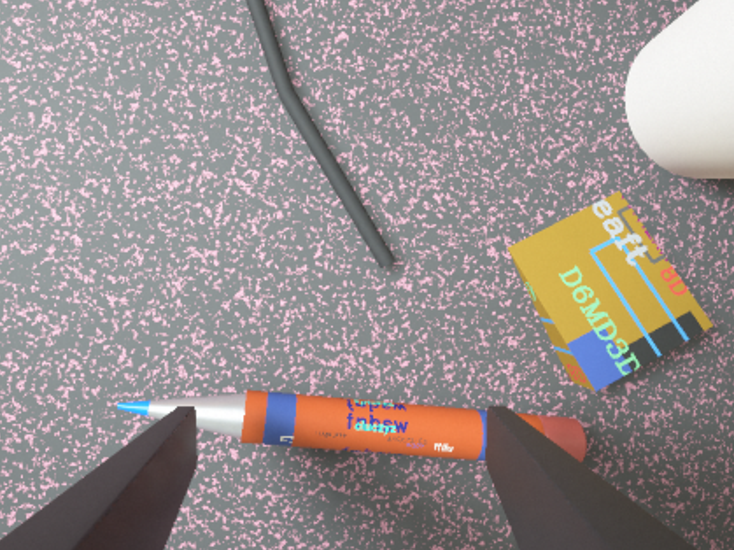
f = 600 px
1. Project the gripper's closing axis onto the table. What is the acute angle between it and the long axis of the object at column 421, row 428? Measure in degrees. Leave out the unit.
7
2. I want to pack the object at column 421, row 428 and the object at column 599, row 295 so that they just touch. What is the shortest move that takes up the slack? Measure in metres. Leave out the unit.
0.010
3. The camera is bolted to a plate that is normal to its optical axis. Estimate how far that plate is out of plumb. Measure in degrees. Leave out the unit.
80
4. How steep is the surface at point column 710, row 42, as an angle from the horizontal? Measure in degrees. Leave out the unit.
82
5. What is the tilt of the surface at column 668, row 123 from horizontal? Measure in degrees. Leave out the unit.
82
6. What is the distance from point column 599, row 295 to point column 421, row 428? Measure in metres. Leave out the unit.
0.071
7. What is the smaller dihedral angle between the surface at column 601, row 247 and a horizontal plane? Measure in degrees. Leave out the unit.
18
